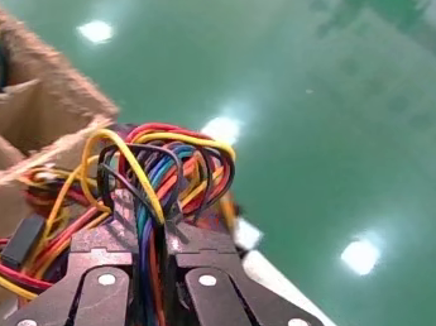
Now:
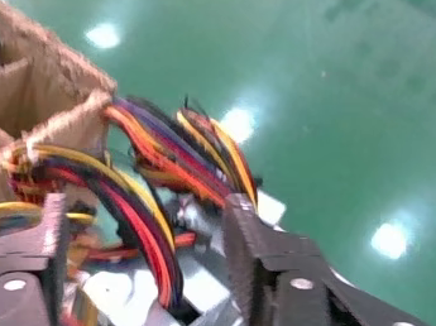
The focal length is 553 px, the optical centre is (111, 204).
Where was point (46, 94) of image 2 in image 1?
[51, 111]
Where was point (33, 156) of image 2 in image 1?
[50, 176]
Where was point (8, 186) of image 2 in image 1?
[21, 198]
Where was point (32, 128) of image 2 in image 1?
[41, 147]
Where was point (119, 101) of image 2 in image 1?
[120, 127]
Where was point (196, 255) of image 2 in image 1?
hidden
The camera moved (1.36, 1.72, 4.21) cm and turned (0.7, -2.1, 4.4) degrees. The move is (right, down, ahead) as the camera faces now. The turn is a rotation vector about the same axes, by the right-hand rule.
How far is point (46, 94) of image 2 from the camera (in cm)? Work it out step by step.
Match in image 1: (51, 111)
Lens distortion: small
Without the rotation = (51, 111) rotated by (-0.7, 2.1, -4.4) degrees = (65, 122)
Shift in y = 122 - 94 = 28 px
Pixels from centre = 122 - 204 = -82 px
Depth = (focal length * move down - pixels from centre * move ahead) / shift = (553 * 1.72 - (-82) * 4.21) / 28 = (951.16 - (-345.22)) / 28 = 1296.38 / 28 = 46.3 cm
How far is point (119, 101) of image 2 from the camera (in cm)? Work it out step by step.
Match in image 1: (120, 127)
Lens distortion: small
Without the rotation = (120, 127) rotated by (-0.7, 2.1, -4.4) degrees = (135, 133)
Shift in y = 133 - 101 = 32 px
Pixels from centre = 133 - 204 = -71 px
Depth = (focal length * move down - pixels from centre * move ahead) / shift = (553 * 1.72 - (-71) * 4.21) / 32 = (951.16 - (-298.91)) / 32 = 1250.07 / 32 = 39.1 cm
